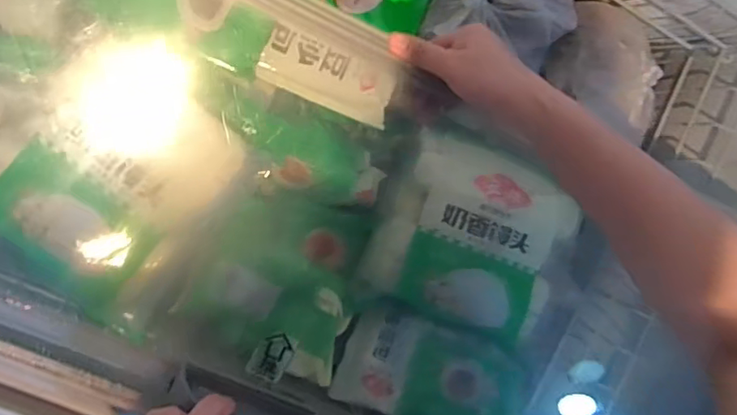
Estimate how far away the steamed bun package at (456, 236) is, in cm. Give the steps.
Endpoints: (378, 207), (571, 278)
Actual size ~ 28.2 cm
Apparent size = sqrt((571 - 378)**2 + (278 - 207)**2) = 206 px
Focal length ~ 570 px
Distance = focal length * actual size / apparent size = 570 * 28.2 / 206 = 78.0 cm
